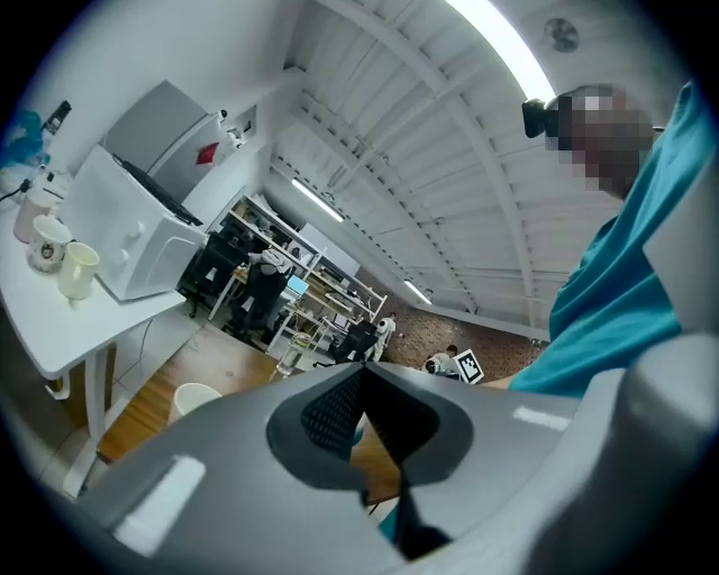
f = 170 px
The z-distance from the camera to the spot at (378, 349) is 3.87 metres.
